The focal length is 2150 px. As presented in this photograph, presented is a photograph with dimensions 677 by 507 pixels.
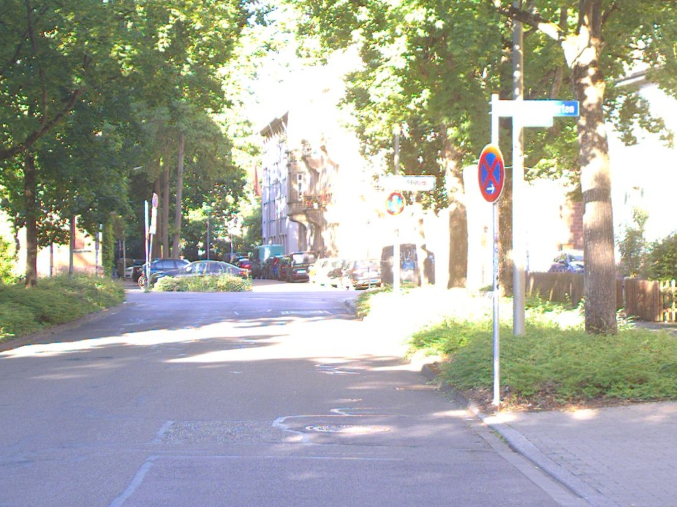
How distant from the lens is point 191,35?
155 feet

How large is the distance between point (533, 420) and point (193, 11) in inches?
840

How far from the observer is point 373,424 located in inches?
799

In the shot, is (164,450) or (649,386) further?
(649,386)

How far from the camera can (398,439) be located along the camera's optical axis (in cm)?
1859

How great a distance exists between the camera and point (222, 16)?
40.7 metres

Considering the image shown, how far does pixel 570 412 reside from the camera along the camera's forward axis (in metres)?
21.1

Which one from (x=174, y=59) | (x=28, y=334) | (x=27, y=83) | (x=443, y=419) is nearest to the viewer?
(x=443, y=419)

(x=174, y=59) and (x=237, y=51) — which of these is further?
(x=174, y=59)

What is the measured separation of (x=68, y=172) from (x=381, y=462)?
134 feet

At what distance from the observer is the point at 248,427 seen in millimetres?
19733

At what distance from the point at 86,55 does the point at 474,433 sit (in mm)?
23624

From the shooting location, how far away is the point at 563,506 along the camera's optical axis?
44.7 ft

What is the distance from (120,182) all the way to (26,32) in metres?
11.7

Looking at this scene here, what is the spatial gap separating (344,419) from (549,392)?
249 cm

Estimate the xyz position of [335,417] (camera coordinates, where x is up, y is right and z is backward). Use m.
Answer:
(-1.60, -0.03, -21.09)

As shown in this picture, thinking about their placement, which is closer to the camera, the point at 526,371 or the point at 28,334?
the point at 526,371

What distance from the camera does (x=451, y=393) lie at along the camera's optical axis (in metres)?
25.0

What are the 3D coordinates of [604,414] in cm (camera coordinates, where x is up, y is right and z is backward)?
(-157, 261, -2106)

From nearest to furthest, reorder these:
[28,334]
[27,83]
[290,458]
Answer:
1. [290,458]
2. [28,334]
3. [27,83]

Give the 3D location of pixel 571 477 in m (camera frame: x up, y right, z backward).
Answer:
(-1.61, 1.68, -15.59)

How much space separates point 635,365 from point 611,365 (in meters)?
0.26

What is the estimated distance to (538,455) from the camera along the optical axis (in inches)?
688
